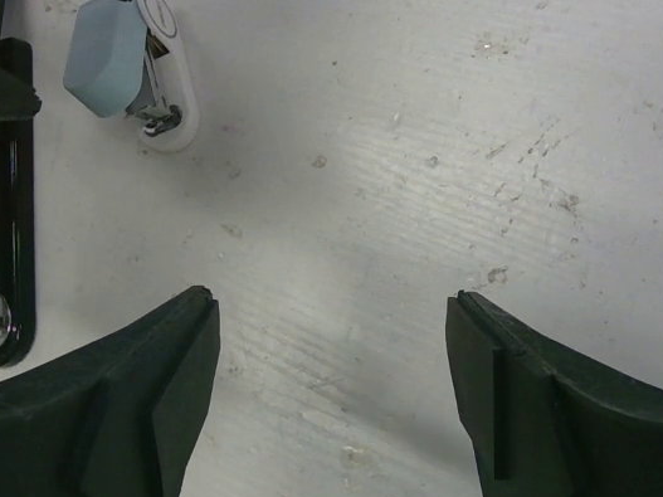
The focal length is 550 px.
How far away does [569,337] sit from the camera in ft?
0.578

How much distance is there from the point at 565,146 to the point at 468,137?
0.032m

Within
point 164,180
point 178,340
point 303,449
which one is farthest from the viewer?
point 164,180

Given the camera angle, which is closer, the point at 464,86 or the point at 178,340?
the point at 178,340

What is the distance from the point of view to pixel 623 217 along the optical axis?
0.568ft

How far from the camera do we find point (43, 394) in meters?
0.075

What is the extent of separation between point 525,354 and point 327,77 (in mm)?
147

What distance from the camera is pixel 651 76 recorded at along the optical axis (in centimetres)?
17.3

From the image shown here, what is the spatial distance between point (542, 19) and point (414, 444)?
15.4cm

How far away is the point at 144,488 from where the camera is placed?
0.314 ft

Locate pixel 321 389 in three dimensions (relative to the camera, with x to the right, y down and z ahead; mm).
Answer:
(-4, 52, 203)

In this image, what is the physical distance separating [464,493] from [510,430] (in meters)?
0.101

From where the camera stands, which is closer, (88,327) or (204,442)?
(204,442)

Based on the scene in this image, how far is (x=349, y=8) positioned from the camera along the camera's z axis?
20.9 centimetres

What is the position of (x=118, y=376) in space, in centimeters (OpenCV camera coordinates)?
(-3.3, 2.0, 8.6)

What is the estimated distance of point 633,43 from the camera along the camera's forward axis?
0.576 ft

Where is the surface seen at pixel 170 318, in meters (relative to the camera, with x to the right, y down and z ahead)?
(-0.034, 0.015, 0.115)

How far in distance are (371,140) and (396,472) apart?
11.9 cm

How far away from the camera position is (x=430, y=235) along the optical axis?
0.193 metres

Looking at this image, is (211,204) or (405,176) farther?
(211,204)

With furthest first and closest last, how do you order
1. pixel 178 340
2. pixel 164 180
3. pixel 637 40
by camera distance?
1. pixel 164 180
2. pixel 637 40
3. pixel 178 340

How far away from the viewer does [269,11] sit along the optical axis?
0.724ft

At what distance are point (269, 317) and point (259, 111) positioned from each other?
8.2 centimetres
